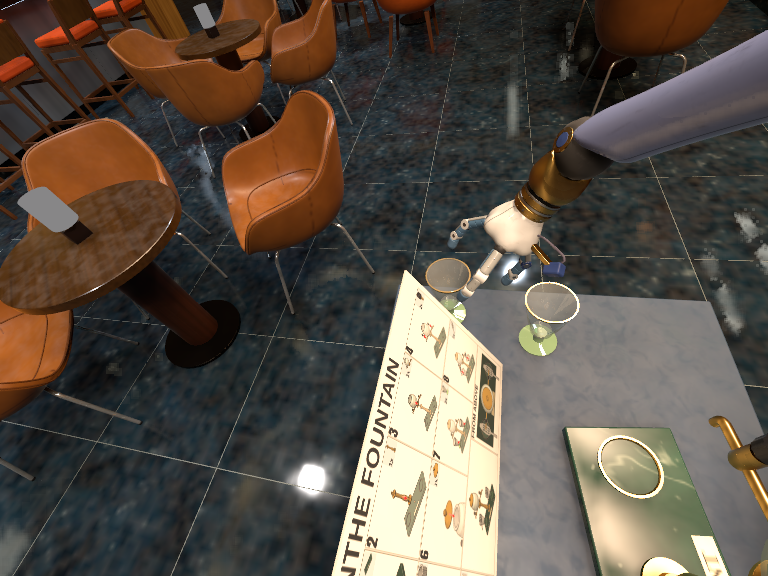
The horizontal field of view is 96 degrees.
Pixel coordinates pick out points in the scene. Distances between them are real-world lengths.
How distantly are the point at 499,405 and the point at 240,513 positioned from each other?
118.4cm

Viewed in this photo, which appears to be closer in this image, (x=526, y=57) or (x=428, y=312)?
(x=428, y=312)

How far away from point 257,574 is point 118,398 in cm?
108.3

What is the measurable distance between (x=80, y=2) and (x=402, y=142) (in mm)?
3461

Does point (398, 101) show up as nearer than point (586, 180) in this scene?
No

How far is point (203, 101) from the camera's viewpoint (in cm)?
218.4

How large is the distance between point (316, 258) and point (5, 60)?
3.231 metres

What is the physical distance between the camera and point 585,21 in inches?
129.66

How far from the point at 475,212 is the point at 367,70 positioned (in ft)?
7.826

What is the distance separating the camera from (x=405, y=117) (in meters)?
2.800

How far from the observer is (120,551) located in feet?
4.185

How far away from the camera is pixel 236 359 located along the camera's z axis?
1690 millimetres

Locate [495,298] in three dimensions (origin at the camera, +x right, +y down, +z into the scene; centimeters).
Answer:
(23.6, 2.2, 73.6)

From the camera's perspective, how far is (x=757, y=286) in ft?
4.790

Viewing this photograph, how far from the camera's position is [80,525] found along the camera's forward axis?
1.354 m

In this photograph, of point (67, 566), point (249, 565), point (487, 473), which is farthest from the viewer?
point (67, 566)

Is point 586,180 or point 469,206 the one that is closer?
point 586,180

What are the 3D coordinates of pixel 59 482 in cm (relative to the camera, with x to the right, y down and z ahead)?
(-137.5, 82.4, 147.3)

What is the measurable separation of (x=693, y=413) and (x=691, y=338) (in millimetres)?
141

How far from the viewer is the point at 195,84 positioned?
209.1cm

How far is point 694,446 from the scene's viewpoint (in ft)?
1.712

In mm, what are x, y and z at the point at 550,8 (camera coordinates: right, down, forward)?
(1738, -2917, 3628)

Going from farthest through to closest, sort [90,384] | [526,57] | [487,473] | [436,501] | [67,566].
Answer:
[526,57] → [90,384] → [67,566] → [487,473] → [436,501]
